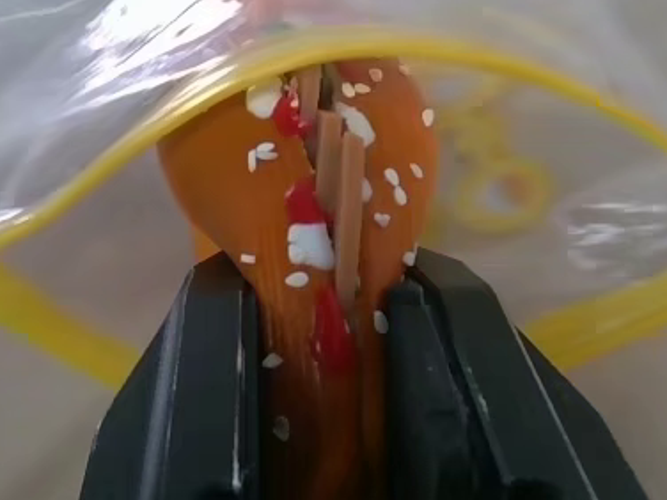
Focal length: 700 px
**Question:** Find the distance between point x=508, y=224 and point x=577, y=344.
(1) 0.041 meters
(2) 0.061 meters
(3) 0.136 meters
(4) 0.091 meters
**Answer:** (1)

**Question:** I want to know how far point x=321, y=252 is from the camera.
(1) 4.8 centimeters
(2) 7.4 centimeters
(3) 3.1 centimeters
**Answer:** (2)

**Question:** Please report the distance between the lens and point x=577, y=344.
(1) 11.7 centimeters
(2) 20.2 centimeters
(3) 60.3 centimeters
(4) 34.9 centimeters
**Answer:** (1)

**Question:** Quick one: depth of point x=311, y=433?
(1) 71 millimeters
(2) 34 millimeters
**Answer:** (1)

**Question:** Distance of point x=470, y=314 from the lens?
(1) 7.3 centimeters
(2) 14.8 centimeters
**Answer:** (1)

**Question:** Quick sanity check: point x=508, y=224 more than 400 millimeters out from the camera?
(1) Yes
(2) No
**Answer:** (2)

